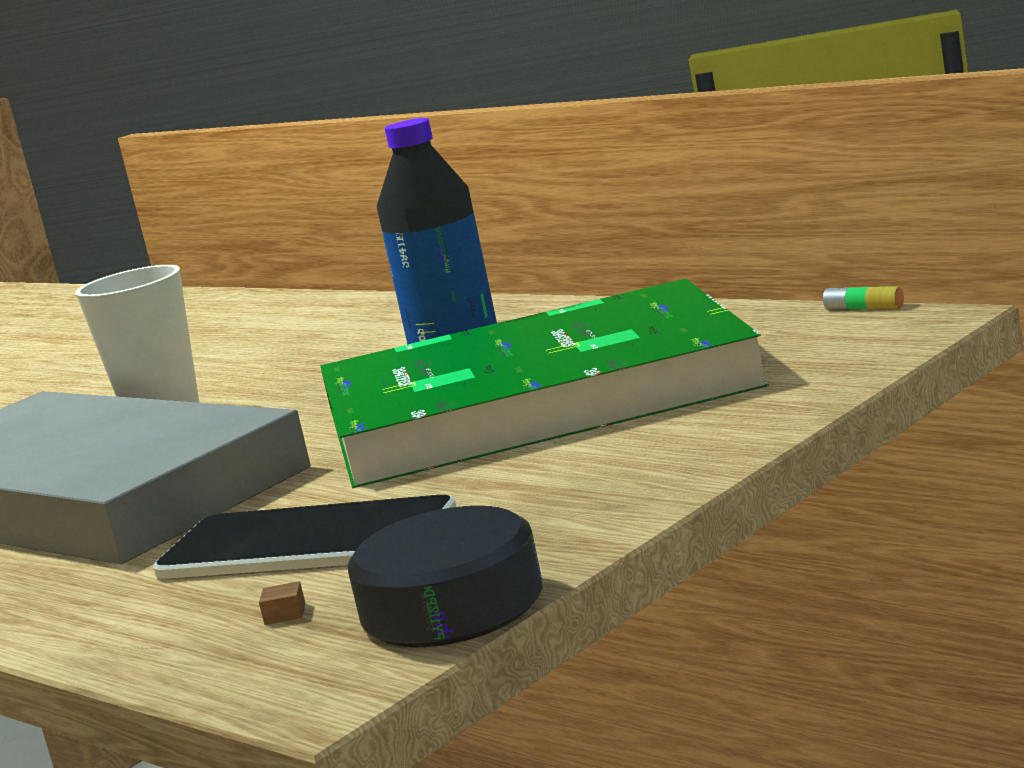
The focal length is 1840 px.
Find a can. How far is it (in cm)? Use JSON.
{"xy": [445, 576], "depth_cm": 79.4}
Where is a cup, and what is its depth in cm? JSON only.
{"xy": [142, 333], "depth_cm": 119.6}
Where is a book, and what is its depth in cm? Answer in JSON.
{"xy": [537, 379], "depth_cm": 105.8}
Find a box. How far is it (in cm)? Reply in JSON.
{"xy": [133, 469], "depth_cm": 102.9}
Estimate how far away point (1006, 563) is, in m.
1.45
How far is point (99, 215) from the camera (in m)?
3.69
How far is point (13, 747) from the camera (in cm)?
299.1
